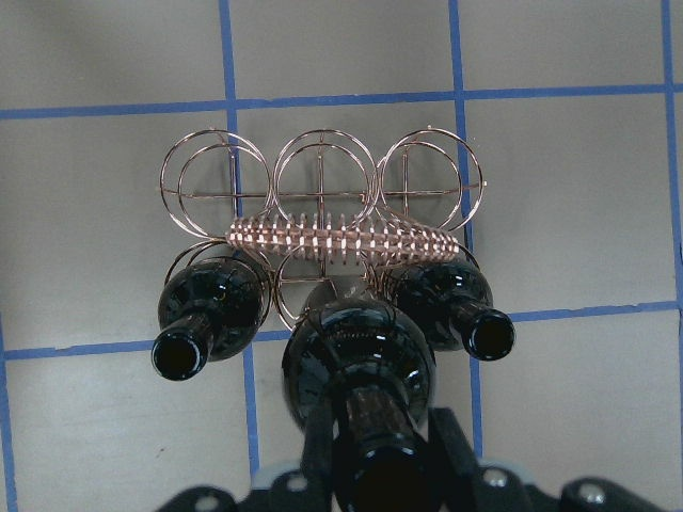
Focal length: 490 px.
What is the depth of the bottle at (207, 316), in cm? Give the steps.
True span ≈ 6.8 cm
Edge pixels: (183, 270), (229, 357)
Apparent span = sqrt((229 - 183)^2 + (357 - 270)^2) = 98 px
Distance from the camera = focal length * true span / apparent span = 490 * 6.8 / 98 = 34.0 cm
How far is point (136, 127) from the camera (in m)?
0.492
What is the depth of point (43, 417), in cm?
49.3
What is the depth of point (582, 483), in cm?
10.6
